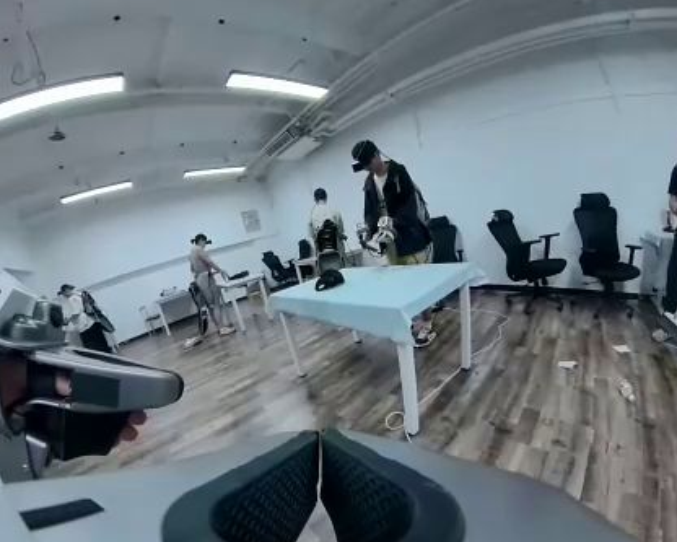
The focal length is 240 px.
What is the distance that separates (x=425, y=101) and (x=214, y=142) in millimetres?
3543

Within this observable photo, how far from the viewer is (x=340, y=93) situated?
3184 mm

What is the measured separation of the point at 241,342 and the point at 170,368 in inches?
39.21

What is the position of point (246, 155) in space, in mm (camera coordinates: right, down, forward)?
(-1848, -2430, 4756)

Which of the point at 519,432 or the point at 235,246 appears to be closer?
the point at 519,432

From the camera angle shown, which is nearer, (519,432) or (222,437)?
(519,432)

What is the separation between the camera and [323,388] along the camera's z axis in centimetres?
172.1

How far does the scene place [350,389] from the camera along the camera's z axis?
1642 millimetres

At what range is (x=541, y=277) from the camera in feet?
7.295

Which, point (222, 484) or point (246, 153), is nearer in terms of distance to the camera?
point (222, 484)

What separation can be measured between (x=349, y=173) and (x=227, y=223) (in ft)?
10.471

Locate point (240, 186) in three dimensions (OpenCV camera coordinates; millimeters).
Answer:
(-2445, -2193, 5904)

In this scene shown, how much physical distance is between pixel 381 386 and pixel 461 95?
3585 mm

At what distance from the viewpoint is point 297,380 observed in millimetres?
1897

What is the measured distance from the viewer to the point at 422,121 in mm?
3273

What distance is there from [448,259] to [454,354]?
1.643m

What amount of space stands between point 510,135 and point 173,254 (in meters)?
6.244

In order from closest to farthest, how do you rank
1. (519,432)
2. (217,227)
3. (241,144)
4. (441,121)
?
(519,432)
(441,121)
(241,144)
(217,227)

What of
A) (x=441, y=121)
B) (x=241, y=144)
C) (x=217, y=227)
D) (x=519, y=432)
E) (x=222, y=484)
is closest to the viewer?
(x=222, y=484)

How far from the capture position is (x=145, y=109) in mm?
2327

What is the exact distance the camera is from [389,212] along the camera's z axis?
191.8cm

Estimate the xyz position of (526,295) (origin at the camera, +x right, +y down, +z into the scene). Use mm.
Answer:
(2285, 228, 2613)

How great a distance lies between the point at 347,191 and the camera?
457.9 cm
